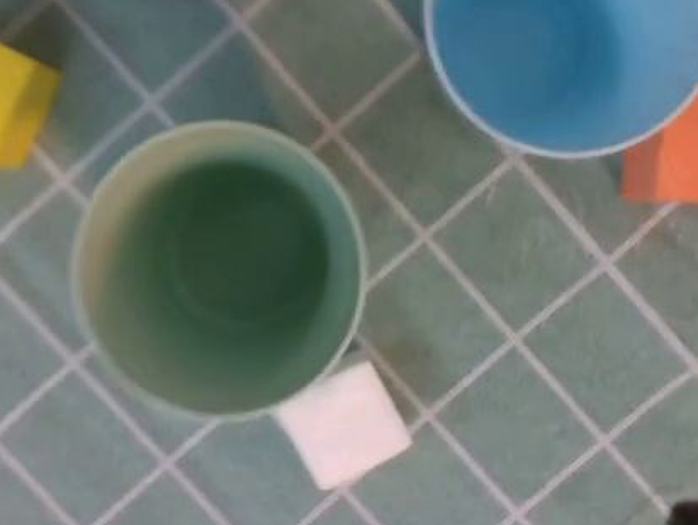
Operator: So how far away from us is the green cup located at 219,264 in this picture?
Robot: 371 mm
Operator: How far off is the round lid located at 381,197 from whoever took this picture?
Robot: round lid not visible
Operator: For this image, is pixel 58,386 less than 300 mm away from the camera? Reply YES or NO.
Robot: NO
